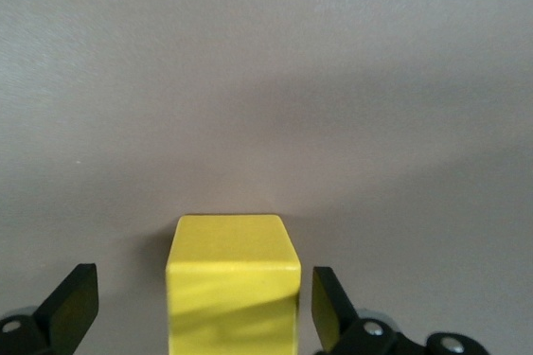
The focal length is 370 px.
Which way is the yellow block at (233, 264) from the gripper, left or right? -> From what I can see, right.
